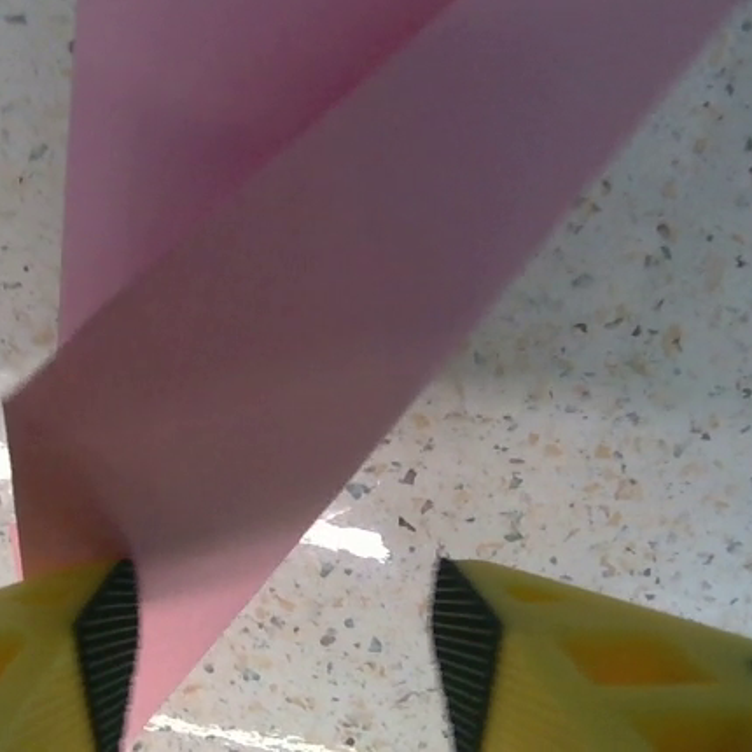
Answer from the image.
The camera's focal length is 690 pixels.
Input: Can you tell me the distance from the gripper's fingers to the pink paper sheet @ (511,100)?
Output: 7.7 centimeters.
